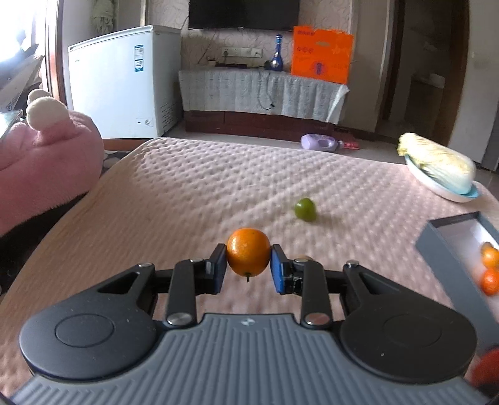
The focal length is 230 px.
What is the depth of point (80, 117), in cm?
27.6
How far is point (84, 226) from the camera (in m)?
0.237
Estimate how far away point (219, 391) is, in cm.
3.6
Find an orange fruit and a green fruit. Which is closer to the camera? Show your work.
Orange fruit: pixel (248, 246), depth ≈ 13.8 cm
Green fruit: pixel (305, 211), depth ≈ 27.5 cm
Comparison: 13.8 < 27.5
Closer to the camera: orange fruit
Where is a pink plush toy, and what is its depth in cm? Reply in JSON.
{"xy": [50, 159], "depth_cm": 20.0}
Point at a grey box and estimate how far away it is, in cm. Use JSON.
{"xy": [440, 239], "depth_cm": 19.7}
